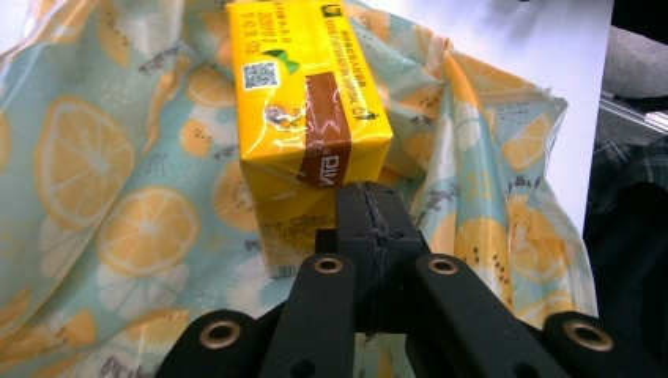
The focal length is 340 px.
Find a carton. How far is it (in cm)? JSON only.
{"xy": [306, 103], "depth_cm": 10.7}
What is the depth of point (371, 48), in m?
0.168
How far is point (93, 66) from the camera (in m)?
0.131
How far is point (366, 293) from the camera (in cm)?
7.9
